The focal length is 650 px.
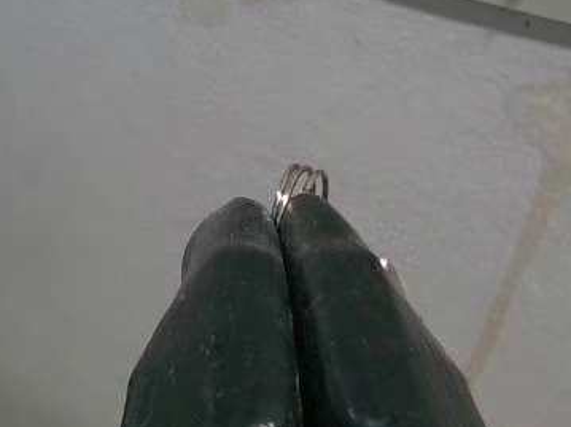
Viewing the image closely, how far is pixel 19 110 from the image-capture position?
524 mm

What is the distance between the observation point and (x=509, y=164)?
0.342 meters

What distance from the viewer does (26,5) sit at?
474 millimetres

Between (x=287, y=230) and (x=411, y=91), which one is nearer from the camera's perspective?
(x=287, y=230)

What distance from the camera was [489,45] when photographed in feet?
1.065

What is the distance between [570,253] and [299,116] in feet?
0.532

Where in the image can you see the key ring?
(299, 181)

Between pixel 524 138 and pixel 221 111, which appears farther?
pixel 221 111

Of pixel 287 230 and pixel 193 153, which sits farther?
pixel 193 153

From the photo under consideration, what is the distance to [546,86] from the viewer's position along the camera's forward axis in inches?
12.60

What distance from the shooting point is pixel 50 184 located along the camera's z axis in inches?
21.20

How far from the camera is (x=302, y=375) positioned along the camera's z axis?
0.065 metres

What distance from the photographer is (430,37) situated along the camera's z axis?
0.337 m

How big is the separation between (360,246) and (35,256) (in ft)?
1.856

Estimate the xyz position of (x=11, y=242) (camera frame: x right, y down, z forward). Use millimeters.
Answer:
(-264, 28, 605)

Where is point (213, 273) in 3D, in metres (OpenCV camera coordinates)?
(-0.008, 0.007, 0.072)

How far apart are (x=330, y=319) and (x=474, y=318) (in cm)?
33.6
